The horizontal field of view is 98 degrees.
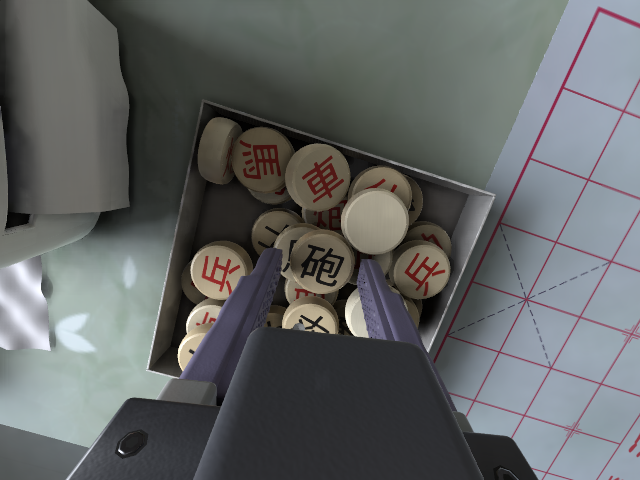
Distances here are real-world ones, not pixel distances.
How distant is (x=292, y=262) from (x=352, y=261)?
0.036 metres

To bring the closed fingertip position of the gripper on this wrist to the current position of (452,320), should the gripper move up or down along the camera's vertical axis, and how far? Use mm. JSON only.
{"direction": "down", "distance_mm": 49}

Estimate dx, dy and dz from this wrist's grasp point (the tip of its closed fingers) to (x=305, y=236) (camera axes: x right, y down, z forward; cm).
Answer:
(-0.9, -1.8, 0.0)

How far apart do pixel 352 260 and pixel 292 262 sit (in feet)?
0.120

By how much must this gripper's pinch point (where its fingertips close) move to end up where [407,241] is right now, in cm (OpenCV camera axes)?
(6.1, -1.5, 2.7)

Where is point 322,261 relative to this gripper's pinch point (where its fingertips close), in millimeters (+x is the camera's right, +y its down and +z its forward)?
(1, -3, 0)

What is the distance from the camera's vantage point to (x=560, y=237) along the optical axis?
8.32 inches

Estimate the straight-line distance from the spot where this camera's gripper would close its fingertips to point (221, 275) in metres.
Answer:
0.068

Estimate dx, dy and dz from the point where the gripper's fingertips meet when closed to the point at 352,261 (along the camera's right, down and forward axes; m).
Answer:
(0.019, -0.003, 0.000)

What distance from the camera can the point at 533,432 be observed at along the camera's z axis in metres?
0.247

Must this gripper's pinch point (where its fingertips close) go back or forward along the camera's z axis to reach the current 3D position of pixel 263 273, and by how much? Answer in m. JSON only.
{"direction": "back", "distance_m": 0.036}

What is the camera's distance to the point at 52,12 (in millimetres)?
130

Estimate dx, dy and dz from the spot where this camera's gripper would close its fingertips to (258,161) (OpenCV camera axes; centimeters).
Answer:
(-3.8, -6.4, 0.2)

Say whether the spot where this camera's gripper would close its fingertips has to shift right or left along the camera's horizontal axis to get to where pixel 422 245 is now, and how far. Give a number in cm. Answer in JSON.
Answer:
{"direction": "right", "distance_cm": 6.7}

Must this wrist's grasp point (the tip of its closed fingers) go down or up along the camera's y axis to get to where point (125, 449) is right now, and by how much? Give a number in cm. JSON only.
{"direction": "down", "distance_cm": 2.0}

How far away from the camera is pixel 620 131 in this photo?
19.6 centimetres

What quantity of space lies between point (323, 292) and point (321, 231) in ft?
0.125

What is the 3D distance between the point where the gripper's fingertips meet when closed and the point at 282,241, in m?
0.031

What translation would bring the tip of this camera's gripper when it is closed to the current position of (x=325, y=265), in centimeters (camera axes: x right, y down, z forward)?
(0.3, 0.0, 0.0)

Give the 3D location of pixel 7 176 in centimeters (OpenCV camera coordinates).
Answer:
(-15.4, -3.1, 13.7)
